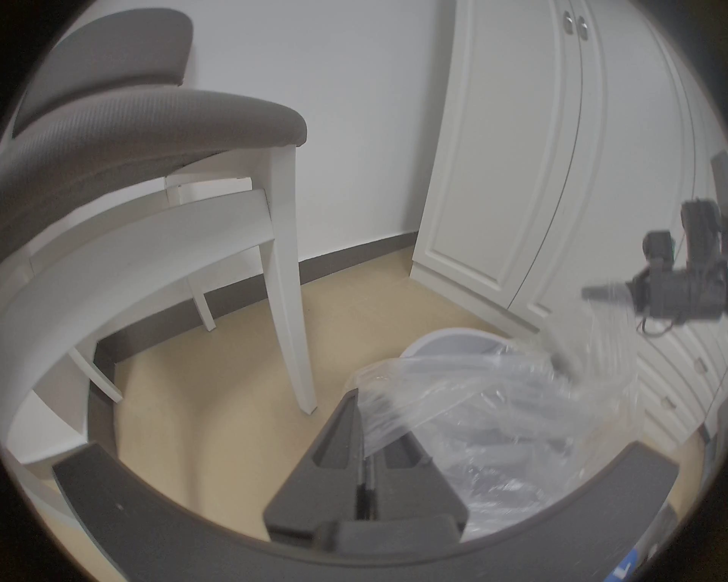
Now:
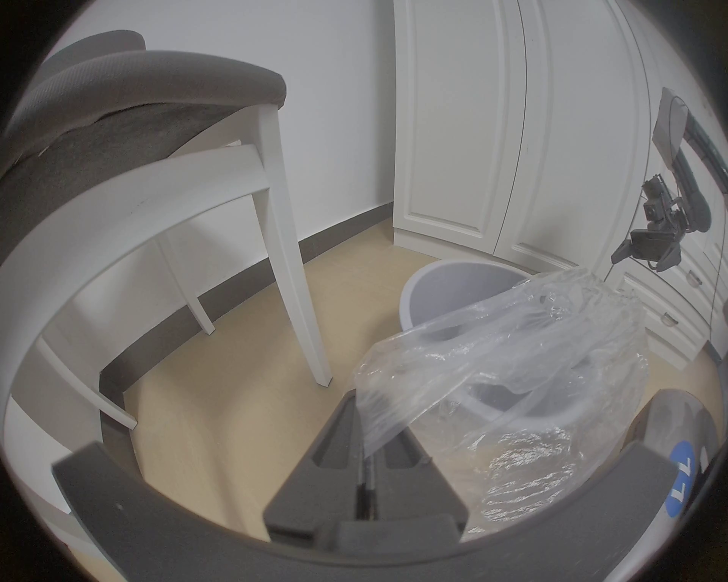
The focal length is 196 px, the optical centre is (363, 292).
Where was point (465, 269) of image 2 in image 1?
[469, 341]
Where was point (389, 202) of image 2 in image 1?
[414, 232]
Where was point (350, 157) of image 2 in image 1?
[384, 181]
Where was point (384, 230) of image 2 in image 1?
[404, 259]
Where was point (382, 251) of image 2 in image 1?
[397, 282]
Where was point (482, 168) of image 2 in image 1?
[514, 220]
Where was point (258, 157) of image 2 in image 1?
[265, 205]
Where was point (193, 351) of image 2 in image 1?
[190, 344]
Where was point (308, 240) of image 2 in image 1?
[324, 257]
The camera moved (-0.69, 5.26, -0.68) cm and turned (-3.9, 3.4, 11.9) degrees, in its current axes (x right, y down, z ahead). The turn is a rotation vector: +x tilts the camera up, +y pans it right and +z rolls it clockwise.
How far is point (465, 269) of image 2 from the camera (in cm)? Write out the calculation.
Same point in image 1: (469, 341)
Lens distortion: too large to triangulate
Depth by eye ≈ 26.1 cm
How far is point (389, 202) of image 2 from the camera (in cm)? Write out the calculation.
Same point in image 1: (414, 232)
Lens distortion: small
Corrected for the turn = (414, 232) rotated by (3.9, -3.4, -11.9) degrees = (388, 210)
Disparity in y = 210 − 202 = 8 px, too small to triangulate
Depth by eye ≈ 108.8 cm
